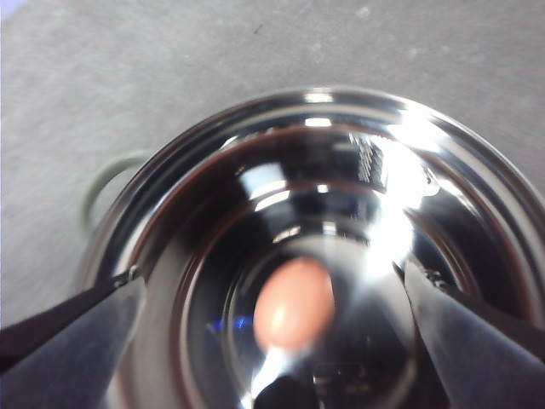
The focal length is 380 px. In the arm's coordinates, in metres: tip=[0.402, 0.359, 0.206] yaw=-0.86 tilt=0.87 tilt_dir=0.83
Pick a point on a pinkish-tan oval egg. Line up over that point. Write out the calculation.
Pinkish-tan oval egg: pixel (294, 303)
Going straight down, the gripper lands at: (301, 330)
Error right in the image: about -0.004 m
Error up in the image: about 0.014 m
Image right, in the arm's axes = (cos(yaw), sin(yaw)) = (cos(-0.86), sin(-0.86)) = (0.652, -0.758)
Image up, in the arm's axes = (-sin(yaw), cos(yaw)) = (0.758, 0.652)
Move = error right * image right + error up * image up = -0.004 * (0.652, -0.758) + 0.014 * (0.758, 0.652) = (0.008, 0.012) m
Goal = tip + move = (0.402, 0.359) + (0.008, 0.012) = (0.410, 0.371) m
Length of the move = sqrt(0.008^2 + 0.012^2) = 0.014 m
Lined up already (within 0.02 m)? 0.014 < 0.02, so yes
